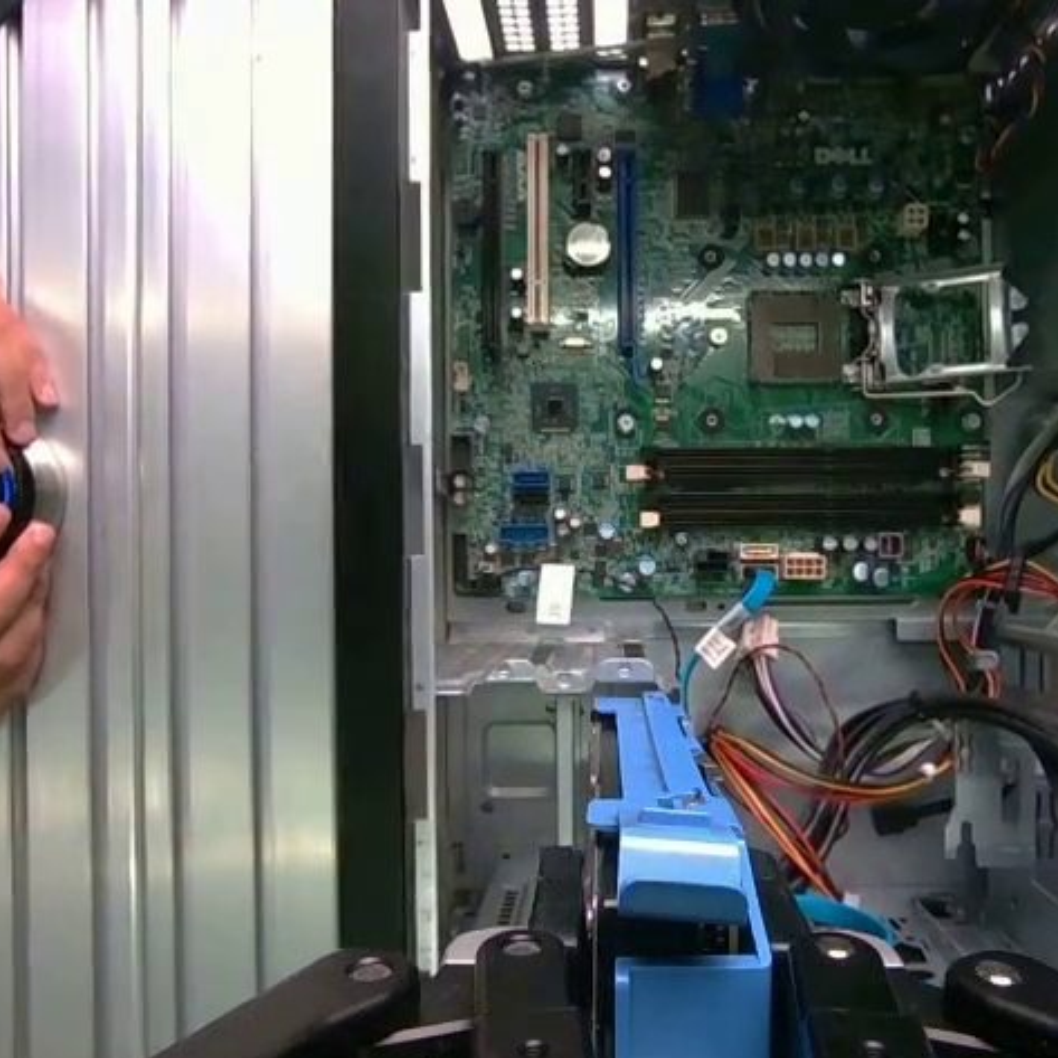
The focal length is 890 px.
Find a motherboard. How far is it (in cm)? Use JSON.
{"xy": [721, 314], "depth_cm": 40.5}
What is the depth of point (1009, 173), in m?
0.392
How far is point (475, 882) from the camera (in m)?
0.419
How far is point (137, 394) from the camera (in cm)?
42.8
